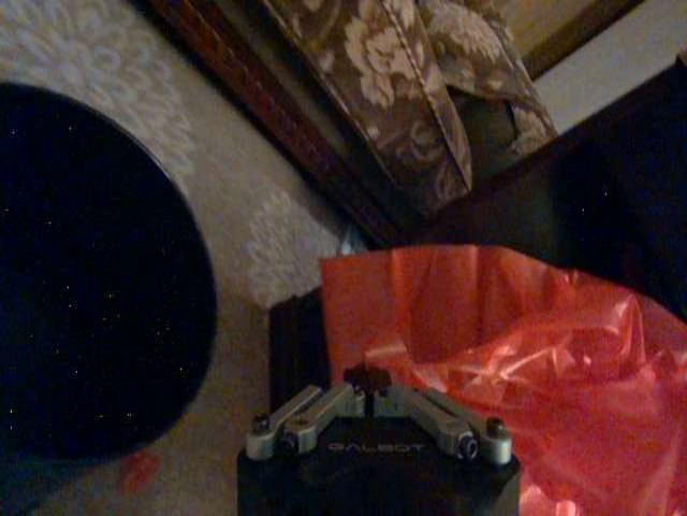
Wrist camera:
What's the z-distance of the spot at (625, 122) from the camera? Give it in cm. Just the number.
51.6

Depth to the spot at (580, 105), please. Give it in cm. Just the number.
212.1

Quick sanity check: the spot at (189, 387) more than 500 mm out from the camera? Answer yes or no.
no

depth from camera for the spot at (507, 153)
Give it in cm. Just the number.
113.4

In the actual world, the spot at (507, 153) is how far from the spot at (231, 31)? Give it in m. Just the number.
0.869

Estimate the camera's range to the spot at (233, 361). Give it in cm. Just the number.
67.2

